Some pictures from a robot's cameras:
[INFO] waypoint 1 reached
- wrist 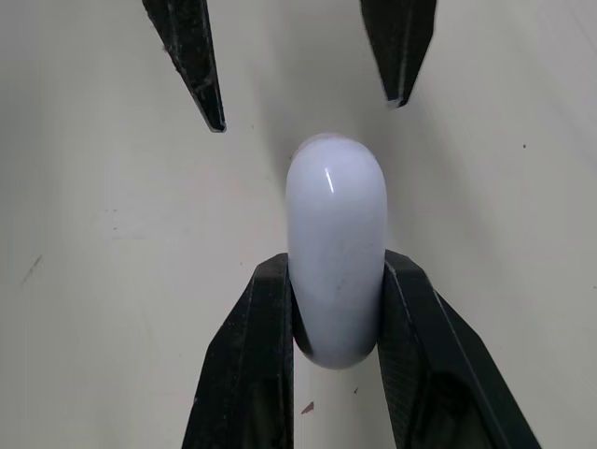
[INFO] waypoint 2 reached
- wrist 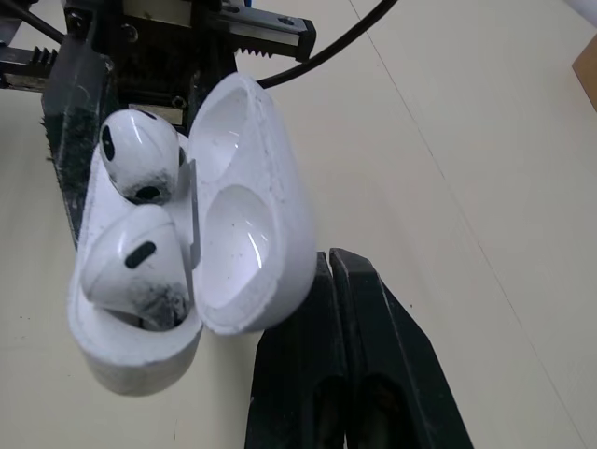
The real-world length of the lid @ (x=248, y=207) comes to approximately four centimetres.
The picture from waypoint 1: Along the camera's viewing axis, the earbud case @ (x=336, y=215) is seven centimetres out.
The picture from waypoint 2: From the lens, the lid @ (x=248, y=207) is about six centimetres away.
